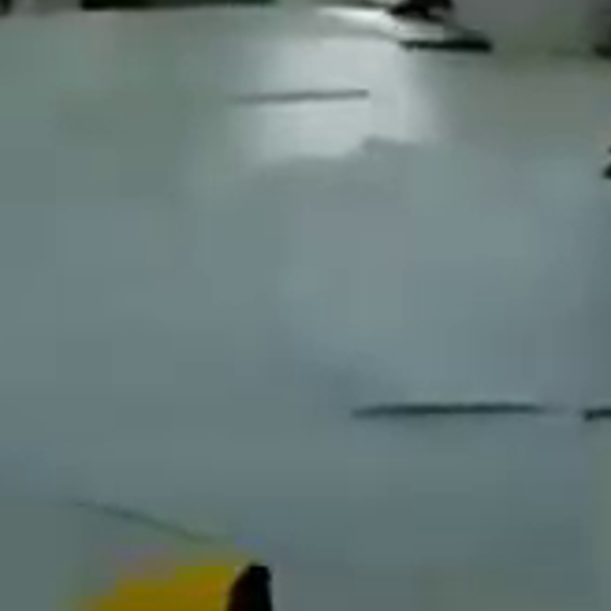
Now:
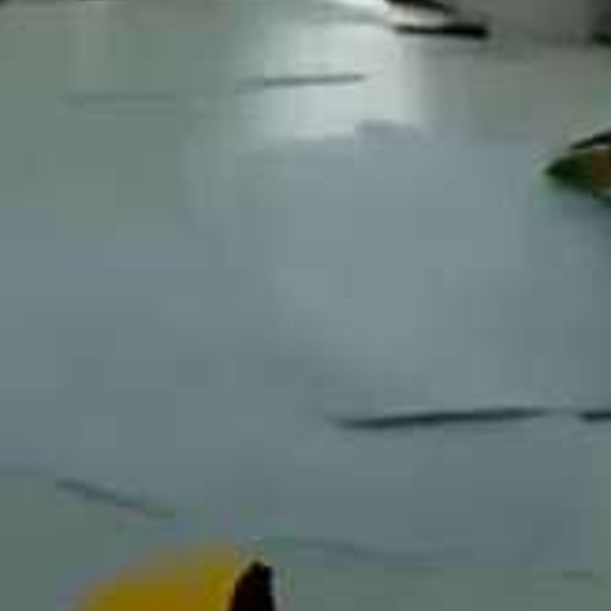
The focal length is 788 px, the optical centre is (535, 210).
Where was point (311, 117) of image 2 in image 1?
[318, 132]
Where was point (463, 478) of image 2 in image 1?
[473, 487]
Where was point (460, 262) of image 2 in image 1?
[467, 273]
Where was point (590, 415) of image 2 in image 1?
[596, 417]
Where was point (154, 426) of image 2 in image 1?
[164, 436]
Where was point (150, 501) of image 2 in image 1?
[161, 510]
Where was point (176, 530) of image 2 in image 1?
[187, 540]
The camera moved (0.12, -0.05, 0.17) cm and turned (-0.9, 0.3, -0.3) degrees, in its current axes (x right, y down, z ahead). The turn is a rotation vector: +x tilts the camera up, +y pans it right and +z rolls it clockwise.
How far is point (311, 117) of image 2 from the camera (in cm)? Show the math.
Same point in image 1: (318, 132)
Lens distortion: too large to triangulate
Estimated depth ≈ 57.5 cm
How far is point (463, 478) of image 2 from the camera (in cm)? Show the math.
Same point in image 1: (473, 487)
Lens distortion: too large to triangulate
Estimated depth ≈ 23.1 cm
